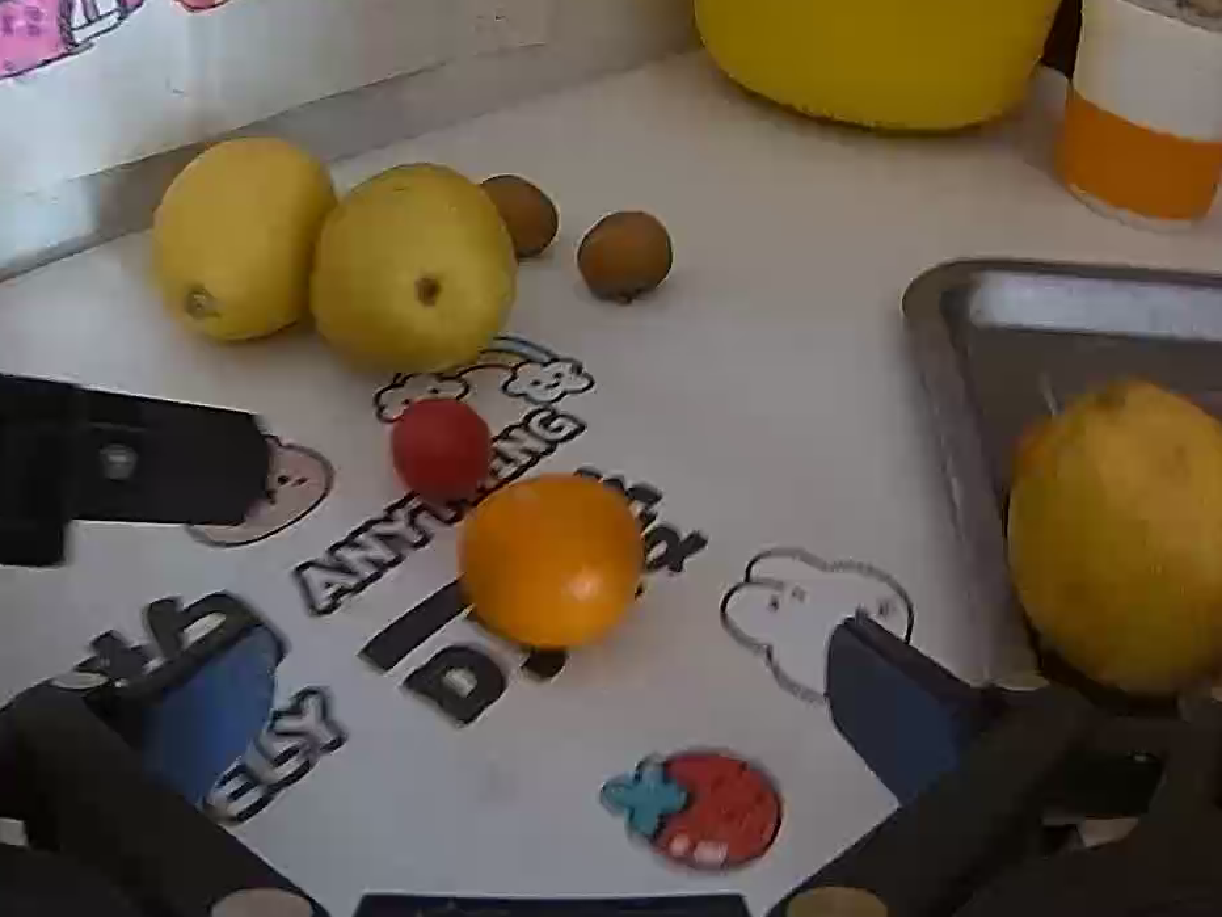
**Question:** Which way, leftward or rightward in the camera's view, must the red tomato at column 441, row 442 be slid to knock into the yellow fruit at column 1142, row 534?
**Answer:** Rightward.

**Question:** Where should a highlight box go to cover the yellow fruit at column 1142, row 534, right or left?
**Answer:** Right.

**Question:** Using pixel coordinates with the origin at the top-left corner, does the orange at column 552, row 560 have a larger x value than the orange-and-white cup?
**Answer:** No.

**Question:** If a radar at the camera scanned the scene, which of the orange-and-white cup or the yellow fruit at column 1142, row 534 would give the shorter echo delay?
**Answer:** The yellow fruit.

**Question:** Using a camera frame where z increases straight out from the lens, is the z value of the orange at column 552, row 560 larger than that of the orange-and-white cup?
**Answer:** No.

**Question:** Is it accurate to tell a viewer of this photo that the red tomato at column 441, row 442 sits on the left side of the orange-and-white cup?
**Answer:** Yes.

